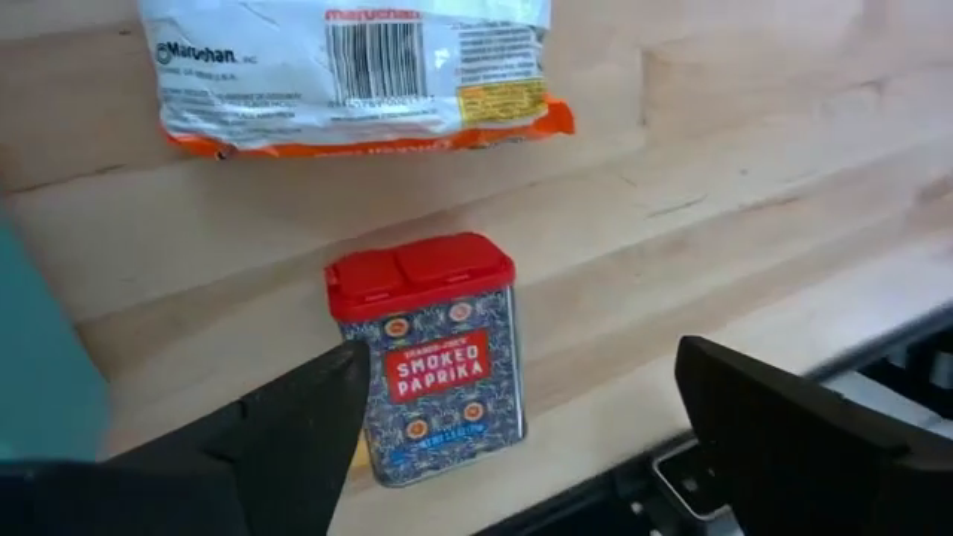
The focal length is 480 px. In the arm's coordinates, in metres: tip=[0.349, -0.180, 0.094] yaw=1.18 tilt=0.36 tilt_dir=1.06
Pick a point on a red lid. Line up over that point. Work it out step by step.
Red lid: pixel (384, 282)
Going straight down, the gripper lands at: (438, 253)
Error right in the picture: about -0.021 m
Error up in the picture: about -0.005 m
Picture right, in the arm's axes = (cos(yaw), sin(yaw)) = (cos(1.18), sin(1.18)) = (0.381, 0.925)
Picture up, in the arm's axes = (-sin(yaw), cos(yaw)) = (-0.925, 0.381)
Move = error right * picture right + error up * picture up = -0.021 * (0.381, 0.925) + (-0.005) * (-0.925, 0.381) = (-0.003, -0.021) m
Target = tip + move = (0.349, -0.180) + (-0.003, -0.021) = (0.346, -0.201) m
Length of the move = sqrt((-0.003)^2 + (-0.021)^2) = 0.021 m
Lined up before moving (within 0.02 m)? 0.021 >= 0.02, so no
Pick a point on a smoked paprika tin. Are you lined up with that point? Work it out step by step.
Smoked paprika tin: pixel (419, 295)
Going straight down, the gripper lands at: (438, 253)
Error right in the picture: about -0.011 m
Error up in the picture: about -0.008 m
Picture right, in the arm's axes = (cos(yaw), sin(yaw)) = (cos(1.18), sin(1.18)) = (0.381, 0.925)
Picture up, in the arm's axes = (-sin(yaw), cos(yaw)) = (-0.925, 0.381)
Move = error right * picture right + error up * picture up = -0.011 * (0.381, 0.925) + (-0.008) * (-0.925, 0.381) = (0.003, -0.013) m
Target = tip + move = (0.349, -0.180) + (0.003, -0.013) = (0.352, -0.193) m
Length of the move = sqrt(0.003^2 + (-0.013)^2) = 0.013 m
Lined up (within 0.02 m)? 0.013 < 0.02, so yes
